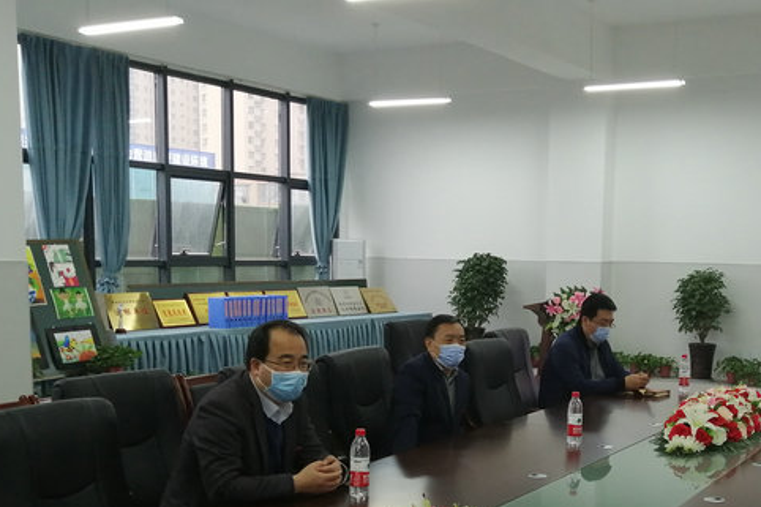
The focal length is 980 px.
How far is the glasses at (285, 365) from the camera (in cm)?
309.3
